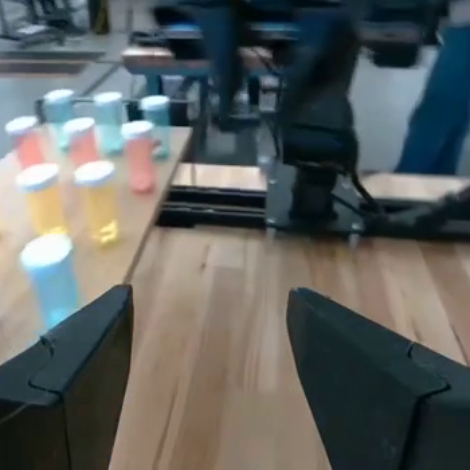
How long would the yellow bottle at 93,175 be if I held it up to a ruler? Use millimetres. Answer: around 62mm
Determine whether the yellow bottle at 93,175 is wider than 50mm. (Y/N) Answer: N
